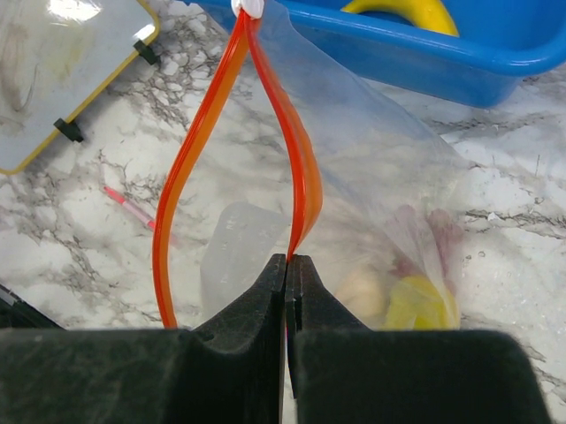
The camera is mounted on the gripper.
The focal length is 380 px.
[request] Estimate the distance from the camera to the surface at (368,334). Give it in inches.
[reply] 1.3 inches
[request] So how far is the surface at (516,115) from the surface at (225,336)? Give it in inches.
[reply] 15.4 inches
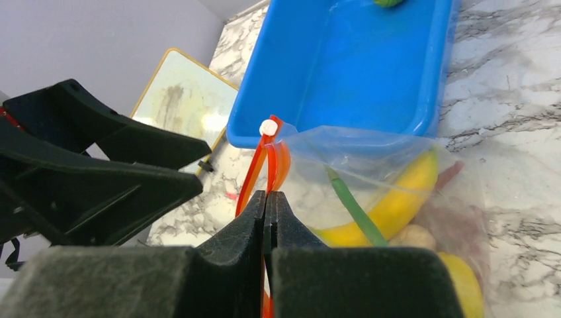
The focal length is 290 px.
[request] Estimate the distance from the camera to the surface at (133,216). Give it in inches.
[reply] 7.0 inches
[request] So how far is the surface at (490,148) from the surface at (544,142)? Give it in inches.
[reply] 1.8 inches
